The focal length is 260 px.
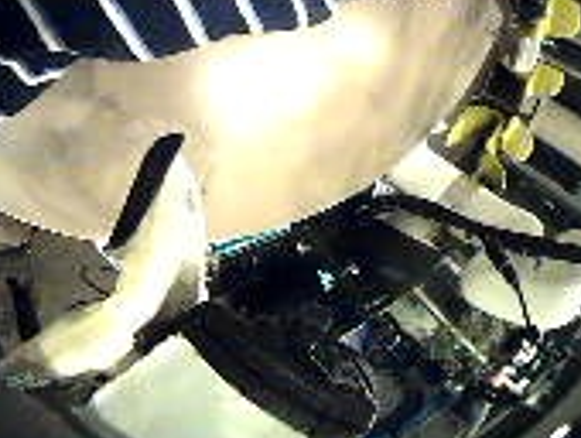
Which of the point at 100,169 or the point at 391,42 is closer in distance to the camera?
the point at 100,169

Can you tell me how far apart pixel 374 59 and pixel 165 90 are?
18.0cm

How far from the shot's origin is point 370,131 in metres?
0.278

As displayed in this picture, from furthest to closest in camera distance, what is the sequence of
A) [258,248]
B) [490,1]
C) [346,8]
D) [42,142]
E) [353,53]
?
[258,248] → [490,1] → [353,53] → [346,8] → [42,142]

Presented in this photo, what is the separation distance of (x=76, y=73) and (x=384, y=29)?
0.784 feet

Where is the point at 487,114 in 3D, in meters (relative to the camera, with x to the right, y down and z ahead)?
(2.050, -0.784, 2.209)

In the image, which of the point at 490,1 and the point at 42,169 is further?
the point at 490,1

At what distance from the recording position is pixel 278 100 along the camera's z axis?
18.1 cm

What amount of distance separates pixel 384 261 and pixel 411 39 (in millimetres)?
402

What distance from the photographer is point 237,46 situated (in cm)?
13.0

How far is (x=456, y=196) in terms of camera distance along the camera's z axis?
0.414 meters

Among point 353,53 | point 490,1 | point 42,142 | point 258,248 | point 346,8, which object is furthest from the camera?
point 258,248

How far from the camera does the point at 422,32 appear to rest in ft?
0.667

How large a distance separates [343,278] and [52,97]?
1.443 ft

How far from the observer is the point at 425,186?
1.480ft

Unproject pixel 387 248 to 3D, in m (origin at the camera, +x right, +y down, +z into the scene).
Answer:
(0.189, 0.069, 0.542)

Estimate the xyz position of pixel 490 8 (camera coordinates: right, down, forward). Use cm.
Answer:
(32.4, -25.8, 24.6)

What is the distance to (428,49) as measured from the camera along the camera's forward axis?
0.752 feet

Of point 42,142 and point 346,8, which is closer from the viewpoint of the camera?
point 42,142

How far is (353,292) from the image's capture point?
0.438 metres

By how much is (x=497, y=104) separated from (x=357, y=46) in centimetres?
323.4

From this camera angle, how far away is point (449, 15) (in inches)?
8.15

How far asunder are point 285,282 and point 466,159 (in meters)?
3.991
